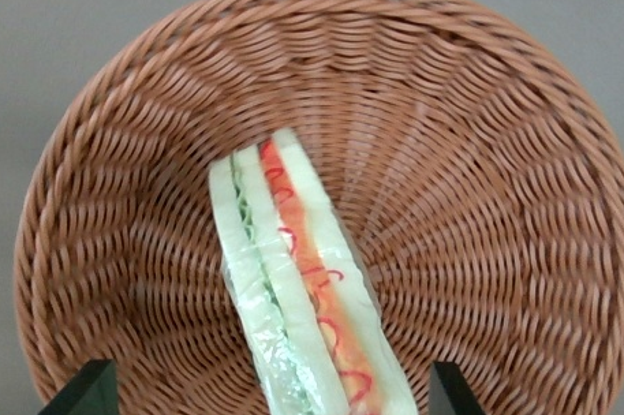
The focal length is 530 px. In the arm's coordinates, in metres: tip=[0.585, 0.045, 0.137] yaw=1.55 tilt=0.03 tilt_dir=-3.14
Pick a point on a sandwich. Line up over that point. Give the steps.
Sandwich: pixel (302, 302)
Going straight down, the gripper lands at: (283, 329)
Gap right in the picture ≈ 0.007 m
Gap up in the picture ≈ 0.007 m
Picture right, in the arm's axes = (cos(yaw), sin(yaw)) = (cos(1.55), sin(1.55)) = (0.021, 1.000)
Picture up, in the arm's axes = (-sin(yaw), cos(yaw)) = (-1.000, 0.021)
Move = gap right × picture right + gap up × picture up = 0.007 × (0.021, 1.000) + 0.007 × (-1.000, 0.021) = (-0.007, 0.007) m
Goal = tip + move = (0.585, 0.045) + (-0.007, 0.007) = (0.578, 0.052) m
Length of the move = √((-0.007)² + 0.007²) = 0.010 m
Already lined up (within 0.02 m)? 0.010 < 0.02, so yes
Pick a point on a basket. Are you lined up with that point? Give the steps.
Basket: pixel (490, 138)
Going straight down, the gripper lands at: (283, 329)
Gap right in the picture ≈ 0.104 m
Gap up in the picture ≈ 0.066 m
Picture right, in the arm's axes = (cos(yaw), sin(yaw)) = (cos(1.55), sin(1.55)) = (0.021, 1.000)
Picture up, in the arm's axes = (-sin(yaw), cos(yaw)) = (-1.000, 0.021)
Move = gap right × picture right + gap up × picture up = 0.104 × (0.021, 1.000) + 0.066 × (-1.000, 0.021) = (-0.064, 0.105) m
Goal = tip + move = (0.585, 0.045) + (-0.064, 0.105) = (0.521, 0.150) m
Length of the move = √((-0.064)² + 0.105²) = 0.123 m
Lined up (within 0.02 m)? 0.123 ≥ 0.02, so no
